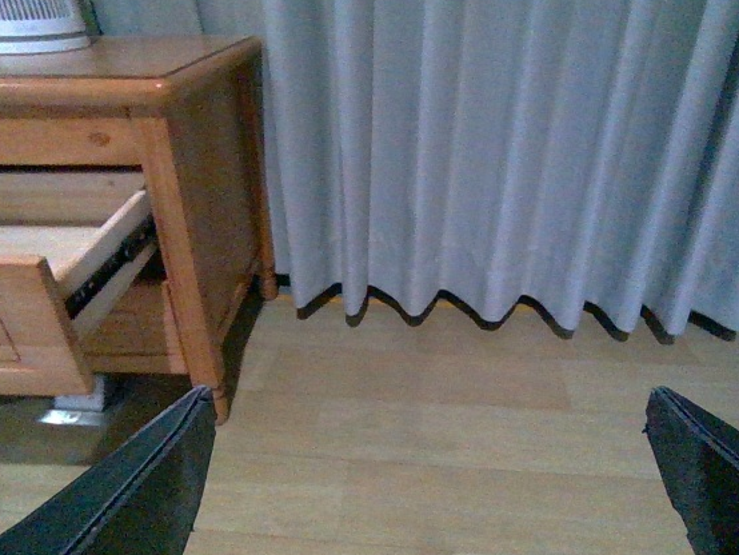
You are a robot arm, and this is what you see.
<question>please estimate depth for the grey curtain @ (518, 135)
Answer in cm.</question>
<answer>80.0 cm.</answer>
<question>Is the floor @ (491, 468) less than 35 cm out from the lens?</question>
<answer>No.</answer>
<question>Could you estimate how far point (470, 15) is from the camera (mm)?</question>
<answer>748 mm.</answer>
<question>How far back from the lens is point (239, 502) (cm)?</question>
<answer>70.7 cm.</answer>
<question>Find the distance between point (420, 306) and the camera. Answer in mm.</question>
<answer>1018 mm.</answer>
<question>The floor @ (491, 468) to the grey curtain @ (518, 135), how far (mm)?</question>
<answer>495 mm.</answer>
